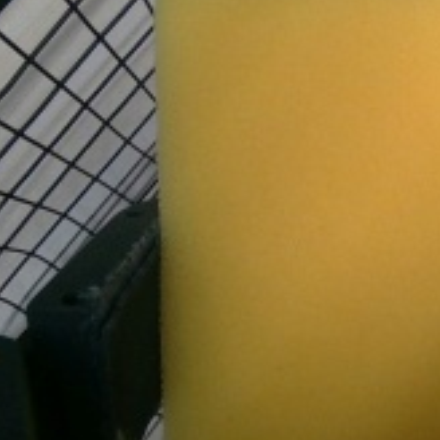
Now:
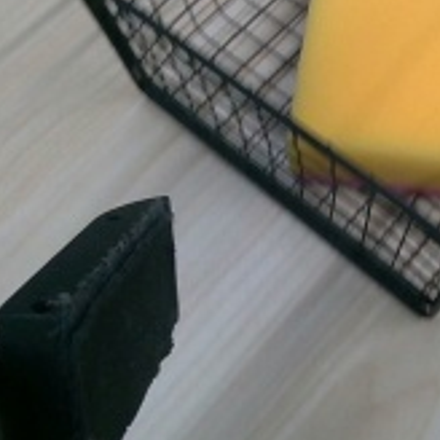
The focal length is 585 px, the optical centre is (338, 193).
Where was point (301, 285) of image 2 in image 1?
out of view
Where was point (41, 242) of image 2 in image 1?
out of view
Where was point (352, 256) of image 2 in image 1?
out of view
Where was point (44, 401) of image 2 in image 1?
on the gripper
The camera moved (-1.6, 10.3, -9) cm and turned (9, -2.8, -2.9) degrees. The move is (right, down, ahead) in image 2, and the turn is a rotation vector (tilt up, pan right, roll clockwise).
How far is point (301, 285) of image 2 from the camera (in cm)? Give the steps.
Same point in image 1: out of view, so can't triangulate
Depth by eye ≈ 20.9 cm
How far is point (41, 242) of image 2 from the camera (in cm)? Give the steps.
Same point in image 1: out of view, so can't triangulate
Depth by eye ≈ 21.7 cm
